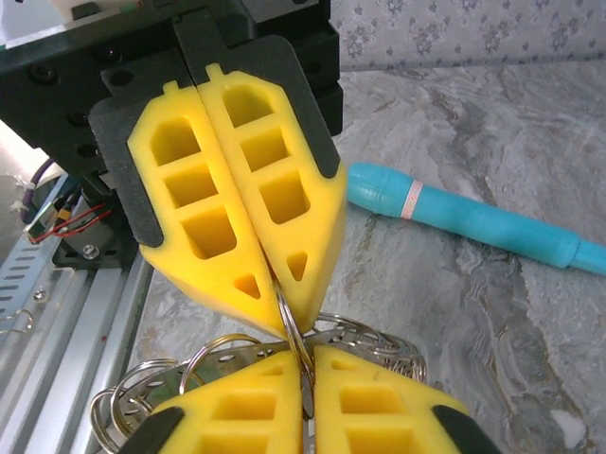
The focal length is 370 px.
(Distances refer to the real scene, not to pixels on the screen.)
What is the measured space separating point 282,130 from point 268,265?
0.03 metres

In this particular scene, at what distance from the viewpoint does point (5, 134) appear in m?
0.48

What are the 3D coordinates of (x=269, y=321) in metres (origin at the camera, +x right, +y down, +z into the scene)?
(-0.008, 0.021, 0.082)

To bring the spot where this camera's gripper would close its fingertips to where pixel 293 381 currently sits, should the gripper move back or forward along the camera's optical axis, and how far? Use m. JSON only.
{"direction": "back", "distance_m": 0.020}

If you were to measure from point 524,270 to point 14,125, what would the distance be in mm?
348

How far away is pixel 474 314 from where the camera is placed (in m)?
0.29

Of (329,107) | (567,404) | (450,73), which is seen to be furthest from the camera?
(450,73)

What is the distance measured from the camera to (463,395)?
24.5 cm

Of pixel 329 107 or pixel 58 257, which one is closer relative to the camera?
pixel 329 107

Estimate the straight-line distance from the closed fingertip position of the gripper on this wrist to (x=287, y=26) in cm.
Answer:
10.4

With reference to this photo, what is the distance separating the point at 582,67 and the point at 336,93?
25.44 inches

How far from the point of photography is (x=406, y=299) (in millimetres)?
298

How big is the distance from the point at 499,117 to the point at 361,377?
50.7cm

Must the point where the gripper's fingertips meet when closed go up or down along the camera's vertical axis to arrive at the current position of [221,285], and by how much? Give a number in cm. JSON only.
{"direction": "up", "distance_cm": 2.3}

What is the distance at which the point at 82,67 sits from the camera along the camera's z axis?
95 mm

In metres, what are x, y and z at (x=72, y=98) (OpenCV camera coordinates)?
(-0.064, -0.035, 0.100)

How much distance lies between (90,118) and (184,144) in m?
0.02

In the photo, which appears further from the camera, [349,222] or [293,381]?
[349,222]

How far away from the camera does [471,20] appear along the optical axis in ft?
1.92

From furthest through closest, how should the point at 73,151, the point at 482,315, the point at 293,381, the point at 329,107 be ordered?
the point at 482,315, the point at 329,107, the point at 73,151, the point at 293,381

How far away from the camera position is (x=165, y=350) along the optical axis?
0.27 metres

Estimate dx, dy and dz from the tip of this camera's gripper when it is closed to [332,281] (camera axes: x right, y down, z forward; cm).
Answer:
(2.3, 1.0, 21.8)

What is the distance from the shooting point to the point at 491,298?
0.970 feet

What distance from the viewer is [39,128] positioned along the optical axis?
0.341 ft

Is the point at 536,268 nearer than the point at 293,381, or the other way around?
the point at 293,381

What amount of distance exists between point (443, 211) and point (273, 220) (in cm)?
26.7

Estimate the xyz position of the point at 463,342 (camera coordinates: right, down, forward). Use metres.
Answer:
(0.117, 0.085, 0.270)
